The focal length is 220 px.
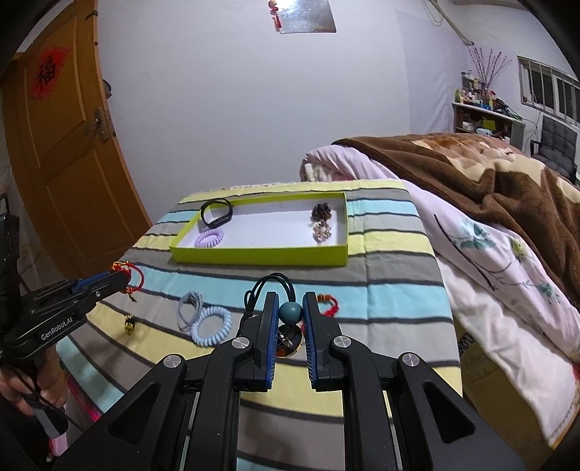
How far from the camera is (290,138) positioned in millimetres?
1334

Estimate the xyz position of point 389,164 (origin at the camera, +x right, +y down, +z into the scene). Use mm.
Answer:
(301, -234, 586)

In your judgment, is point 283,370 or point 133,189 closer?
point 283,370

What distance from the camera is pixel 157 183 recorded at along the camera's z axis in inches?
48.82

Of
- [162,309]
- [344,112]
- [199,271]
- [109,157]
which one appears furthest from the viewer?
[344,112]

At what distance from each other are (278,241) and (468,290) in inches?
14.50

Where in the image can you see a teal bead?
(290, 312)

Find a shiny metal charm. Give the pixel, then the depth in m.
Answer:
(288,341), 0.104 m

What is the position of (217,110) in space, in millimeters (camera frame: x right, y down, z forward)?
(-422, -792, 1110)

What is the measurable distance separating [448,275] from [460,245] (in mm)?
64

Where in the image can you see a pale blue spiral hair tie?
[212,326]

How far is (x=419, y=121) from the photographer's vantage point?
4.853ft

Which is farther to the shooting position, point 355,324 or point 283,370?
point 355,324

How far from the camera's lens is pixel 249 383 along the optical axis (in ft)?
0.200

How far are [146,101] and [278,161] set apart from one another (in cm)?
96.5

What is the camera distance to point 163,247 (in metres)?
0.398

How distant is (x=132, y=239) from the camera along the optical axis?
1.042 meters

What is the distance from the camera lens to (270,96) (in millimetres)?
1148

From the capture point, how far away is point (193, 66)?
0.904 meters

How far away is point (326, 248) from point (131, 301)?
31.3cm
